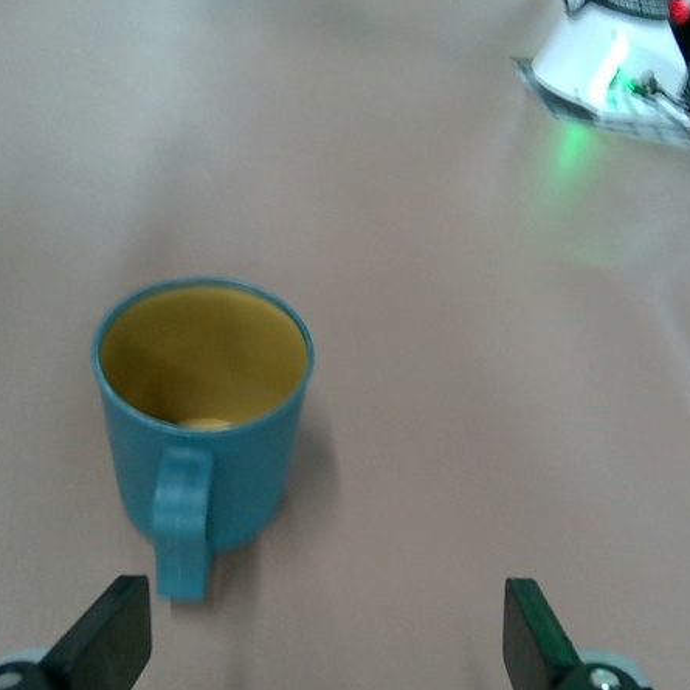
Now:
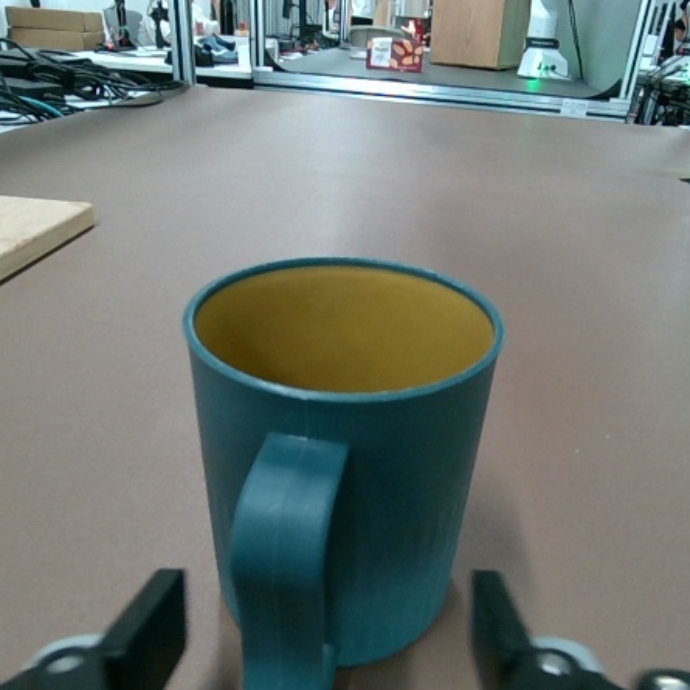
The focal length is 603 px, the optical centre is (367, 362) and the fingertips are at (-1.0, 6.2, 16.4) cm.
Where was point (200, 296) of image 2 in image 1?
[102, 327]
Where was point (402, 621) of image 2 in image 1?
[251, 520]
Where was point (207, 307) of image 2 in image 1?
[107, 337]
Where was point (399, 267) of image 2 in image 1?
[244, 290]
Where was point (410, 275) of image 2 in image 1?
[252, 295]
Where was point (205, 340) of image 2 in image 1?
[107, 371]
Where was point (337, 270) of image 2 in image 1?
[198, 290]
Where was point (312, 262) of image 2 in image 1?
[179, 285]
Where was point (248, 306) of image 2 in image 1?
[135, 326]
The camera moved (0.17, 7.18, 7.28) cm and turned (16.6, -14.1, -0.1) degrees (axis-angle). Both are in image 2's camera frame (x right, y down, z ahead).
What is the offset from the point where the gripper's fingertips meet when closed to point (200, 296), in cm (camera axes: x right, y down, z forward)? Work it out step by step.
In image 1: (102, 327)
Lens distortion: small
With the camera's turn undone = (102, 327) rotated by (-16.6, 14.1, 0.1) degrees = (261, 501)
Disparity in y = 501 - 296 = 205 px
Pixels from centre = 501 - 362 = 139 px
Depth = (focal length * move down - pixels from centre * move ahead) / disparity = (603 * 7.18 - 139 * 7.28) / 205 = (4329.54 - 1011.92) / 205 = 3317.62 / 205 = 16.2 cm
Right of the camera = (x - centre x) * depth / focal length = (200 - 367) * 16.2 / 603 = -4.5 cm
Down from the camera = (y - centre y) * depth / focal length = (296 - 362) * 16.2 / 603 = -1.8 cm
From the fingertips = (right, down, depth) - fingertips = (-4.5, -1.8, 16.2) - (-1.0, 6.2, 16.4) = (-3.5, -8.0, -0.2) cm
If I closed now, would that point be between the fingertips? no
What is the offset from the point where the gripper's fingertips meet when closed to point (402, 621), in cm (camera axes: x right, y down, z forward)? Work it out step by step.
In image 1: (251, 520)
Lens distortion: small
With the camera's turn undone = (251, 520) rotated by (-16.6, 14.1, 0.1) degrees = (396, 724)
Disparity in y = 724 - 621 = 103 px
Pixels from centre = 724 - 362 = 362 px
Depth = (focal length * move down - pixels from centre * move ahead) / disparity = (603 * 7.18 - 362 * 7.28) / 103 = (4329.54 - 2635.36) / 103 = 1694.18 / 103 = 16.4 cm
Right of the camera = (x - centre x) * depth / focal length = (402 - 367) * 16.4 / 603 = 1.0 cm
Down from the camera = (y - centre y) * depth / focal length = (621 - 362) * 16.4 / 603 = 7.0 cm
From the fingertips = (right, down, depth) - fingertips = (1.0, 7.0, 16.4) - (-1.0, 6.2, 16.4) = (2.0, 0.8, 0.0) cm
If I closed now, would that point be between the fingertips? yes
